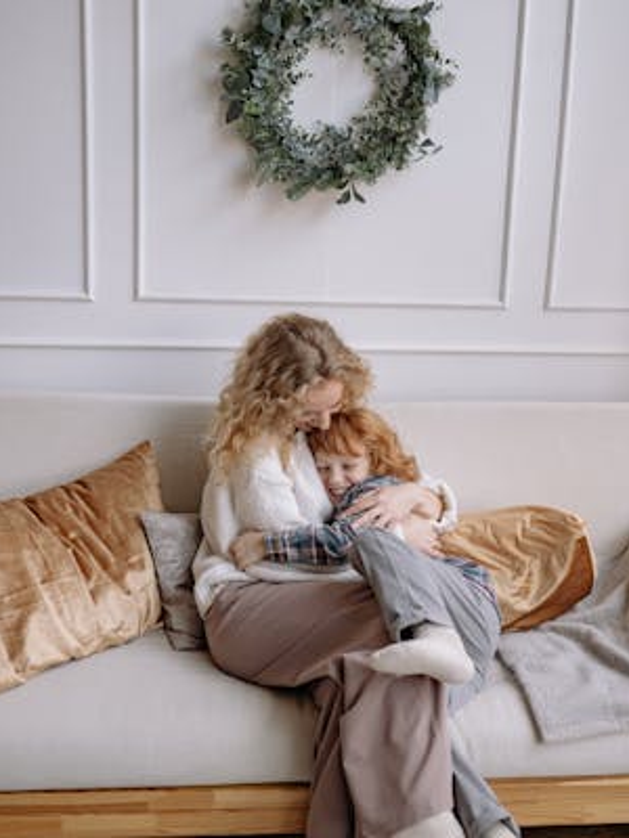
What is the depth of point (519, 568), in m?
2.412
